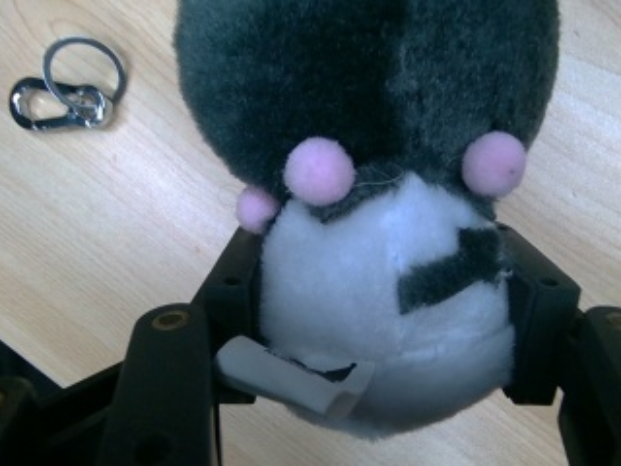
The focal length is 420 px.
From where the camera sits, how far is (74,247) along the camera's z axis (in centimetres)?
20.0

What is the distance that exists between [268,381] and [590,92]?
16.9 cm

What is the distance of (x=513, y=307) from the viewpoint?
76 millimetres

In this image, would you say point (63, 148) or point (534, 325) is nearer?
point (534, 325)

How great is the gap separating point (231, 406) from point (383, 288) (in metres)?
0.153

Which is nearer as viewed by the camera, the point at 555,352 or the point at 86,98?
the point at 555,352

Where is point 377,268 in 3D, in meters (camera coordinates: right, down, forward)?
(0.011, 0.006, 0.066)

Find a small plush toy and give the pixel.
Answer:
(373, 175)

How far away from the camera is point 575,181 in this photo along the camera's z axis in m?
0.163

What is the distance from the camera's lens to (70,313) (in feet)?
0.663

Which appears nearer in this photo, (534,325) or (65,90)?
(534,325)

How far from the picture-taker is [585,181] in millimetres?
162

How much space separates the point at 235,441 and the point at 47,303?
0.109 m

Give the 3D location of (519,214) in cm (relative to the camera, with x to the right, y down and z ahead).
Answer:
(8.5, -0.8, 16.7)

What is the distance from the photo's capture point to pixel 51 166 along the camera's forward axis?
199mm

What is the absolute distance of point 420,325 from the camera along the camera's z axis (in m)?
0.066

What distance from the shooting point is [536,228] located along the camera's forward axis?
0.166m

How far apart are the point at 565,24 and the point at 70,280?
0.784 feet
